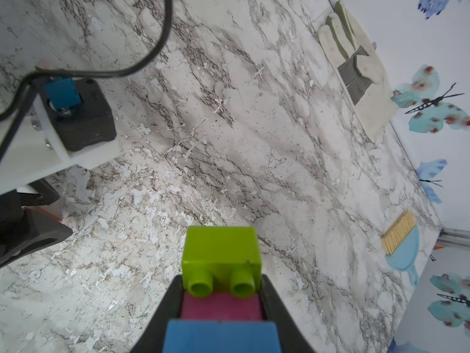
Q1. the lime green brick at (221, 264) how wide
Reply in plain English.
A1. The lime green brick at (221, 264) measures 0.029 meters across.

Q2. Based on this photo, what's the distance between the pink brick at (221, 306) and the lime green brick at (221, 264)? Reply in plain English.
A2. A straight line from the pink brick at (221, 306) to the lime green brick at (221, 264) would be 0.015 meters long.

